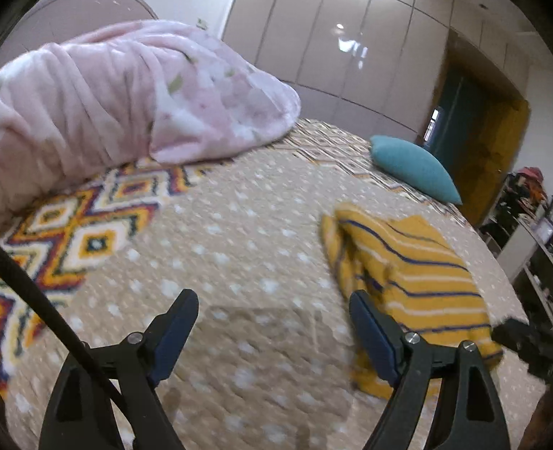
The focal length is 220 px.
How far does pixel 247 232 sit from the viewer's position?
261 mm

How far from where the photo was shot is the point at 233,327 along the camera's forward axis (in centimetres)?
16.1

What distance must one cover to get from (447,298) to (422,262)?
0.164 feet

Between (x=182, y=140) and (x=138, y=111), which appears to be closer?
(x=138, y=111)

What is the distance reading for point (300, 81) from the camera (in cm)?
169.7

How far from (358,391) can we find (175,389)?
0.465 ft

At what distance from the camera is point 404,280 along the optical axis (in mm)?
182

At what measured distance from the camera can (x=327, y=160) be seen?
24.97 inches

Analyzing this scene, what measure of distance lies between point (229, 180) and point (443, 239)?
0.36m

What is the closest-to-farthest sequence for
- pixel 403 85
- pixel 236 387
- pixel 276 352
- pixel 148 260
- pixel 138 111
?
pixel 236 387, pixel 276 352, pixel 148 260, pixel 138 111, pixel 403 85

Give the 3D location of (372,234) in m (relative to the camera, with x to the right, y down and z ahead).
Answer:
(0.099, 0.009, 0.212)

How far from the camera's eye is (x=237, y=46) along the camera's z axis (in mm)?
1551

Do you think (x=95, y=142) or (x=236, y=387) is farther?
(x=95, y=142)

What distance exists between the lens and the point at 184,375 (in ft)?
0.38

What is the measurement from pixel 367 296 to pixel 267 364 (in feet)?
0.32

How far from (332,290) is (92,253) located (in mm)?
263

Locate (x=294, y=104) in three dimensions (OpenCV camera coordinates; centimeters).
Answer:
(7.4, -47.8, 78.5)

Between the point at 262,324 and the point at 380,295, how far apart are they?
10.2 cm

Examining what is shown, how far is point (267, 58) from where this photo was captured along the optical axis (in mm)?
1606

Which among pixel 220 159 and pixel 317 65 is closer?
pixel 220 159

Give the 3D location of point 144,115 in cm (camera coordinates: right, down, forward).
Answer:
(-22.6, -19.0, 29.7)

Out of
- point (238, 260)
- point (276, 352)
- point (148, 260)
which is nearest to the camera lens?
point (276, 352)

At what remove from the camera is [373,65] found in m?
1.46
